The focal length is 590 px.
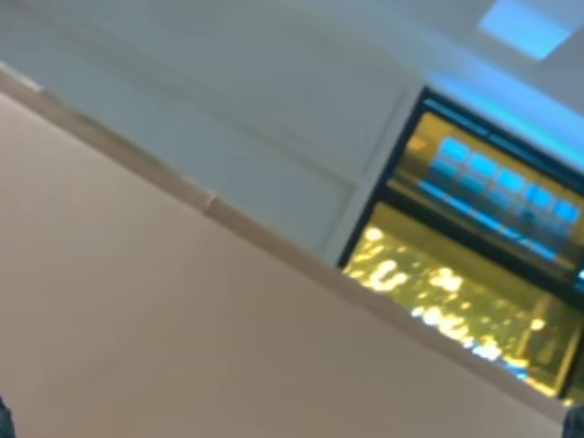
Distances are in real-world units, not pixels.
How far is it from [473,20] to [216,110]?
42.07 inches

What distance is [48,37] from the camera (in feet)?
7.91

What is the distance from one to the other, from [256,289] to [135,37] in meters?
1.95

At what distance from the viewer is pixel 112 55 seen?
2436 mm

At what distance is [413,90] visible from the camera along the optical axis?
8.677 feet

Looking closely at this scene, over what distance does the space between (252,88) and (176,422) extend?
191.6cm

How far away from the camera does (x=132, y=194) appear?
0.81m

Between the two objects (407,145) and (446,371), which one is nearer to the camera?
(446,371)

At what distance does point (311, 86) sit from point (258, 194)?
0.54 metres

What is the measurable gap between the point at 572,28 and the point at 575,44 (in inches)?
11.01

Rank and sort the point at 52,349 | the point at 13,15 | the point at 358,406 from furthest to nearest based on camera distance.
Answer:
the point at 13,15, the point at 358,406, the point at 52,349

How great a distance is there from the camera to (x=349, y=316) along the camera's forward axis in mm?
846

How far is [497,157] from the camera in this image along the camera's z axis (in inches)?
106.71

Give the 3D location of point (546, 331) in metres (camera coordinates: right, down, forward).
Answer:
(1.121, 0.494, 2.592)

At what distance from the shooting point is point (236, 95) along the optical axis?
2.48 m

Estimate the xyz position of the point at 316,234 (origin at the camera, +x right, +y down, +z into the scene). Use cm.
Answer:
(10.1, 6.3, 242.3)

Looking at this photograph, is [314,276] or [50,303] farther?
[314,276]

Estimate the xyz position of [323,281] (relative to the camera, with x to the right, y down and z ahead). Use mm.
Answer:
(46, 90, 848)

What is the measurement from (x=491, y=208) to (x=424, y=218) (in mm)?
334

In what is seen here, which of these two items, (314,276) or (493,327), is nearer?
(314,276)

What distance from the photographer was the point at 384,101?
260.7cm

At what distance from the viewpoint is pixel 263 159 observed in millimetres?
2448

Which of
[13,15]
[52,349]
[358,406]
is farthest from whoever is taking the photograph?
[13,15]
